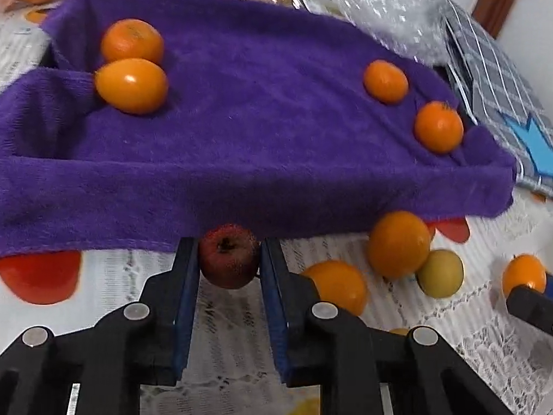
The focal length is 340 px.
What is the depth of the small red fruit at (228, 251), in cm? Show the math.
Real size ≈ 2.4 cm
Edge pixels: (228, 224), (228, 288)
Size in pixels = 288 − 224 = 64 px
Depth = focal length × real size / size in pixels = 340 × 2.4 / 64 = 12.8 cm
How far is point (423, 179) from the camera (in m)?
0.160
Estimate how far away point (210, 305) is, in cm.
12.9
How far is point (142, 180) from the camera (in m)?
0.121
